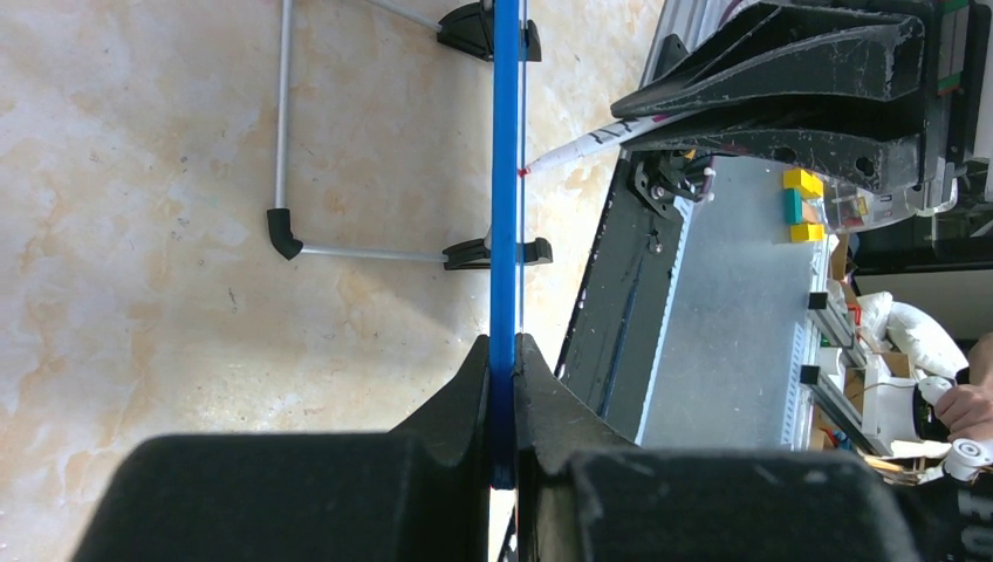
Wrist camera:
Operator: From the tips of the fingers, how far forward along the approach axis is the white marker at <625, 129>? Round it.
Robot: About 13 centimetres along the axis.
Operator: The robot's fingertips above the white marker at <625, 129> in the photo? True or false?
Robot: False.
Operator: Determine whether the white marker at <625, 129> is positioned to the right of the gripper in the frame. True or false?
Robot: True
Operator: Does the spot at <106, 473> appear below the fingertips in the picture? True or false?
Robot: True.
